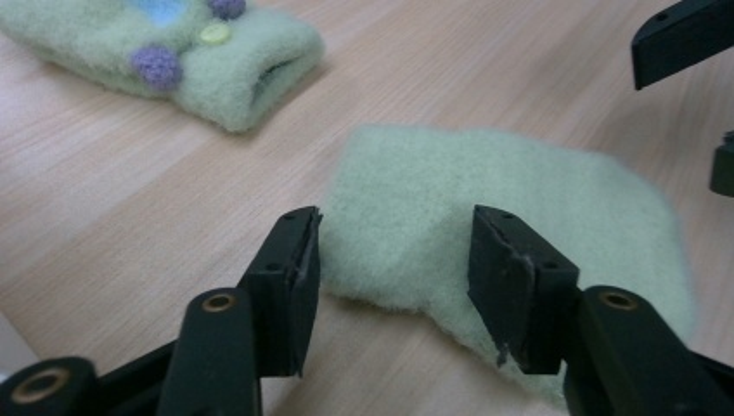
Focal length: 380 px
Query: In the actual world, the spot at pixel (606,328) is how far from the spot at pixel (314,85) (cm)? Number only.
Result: 13.6
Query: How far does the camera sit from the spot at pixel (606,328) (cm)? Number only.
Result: 5.7
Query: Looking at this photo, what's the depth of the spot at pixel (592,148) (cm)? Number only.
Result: 16.0
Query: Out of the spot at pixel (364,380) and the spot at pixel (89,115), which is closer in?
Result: spot at pixel (364,380)
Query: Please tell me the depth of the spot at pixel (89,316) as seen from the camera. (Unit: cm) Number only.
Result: 10.7
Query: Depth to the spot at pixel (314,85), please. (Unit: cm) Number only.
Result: 15.7
